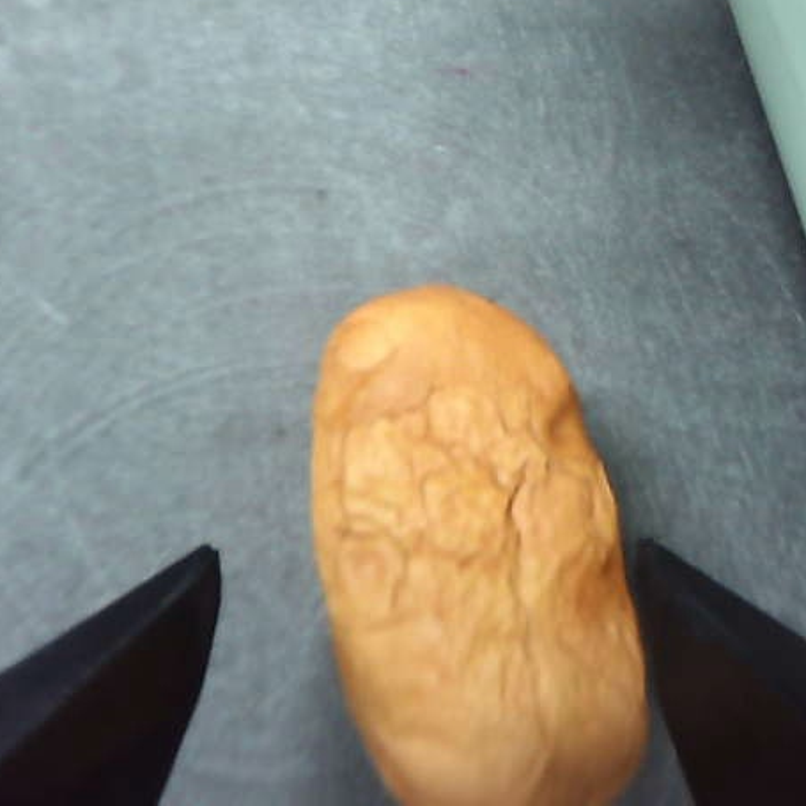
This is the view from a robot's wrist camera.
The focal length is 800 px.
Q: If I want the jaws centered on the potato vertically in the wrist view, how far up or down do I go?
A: up 4 millimetres
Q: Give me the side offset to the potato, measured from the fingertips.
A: right 6 millimetres
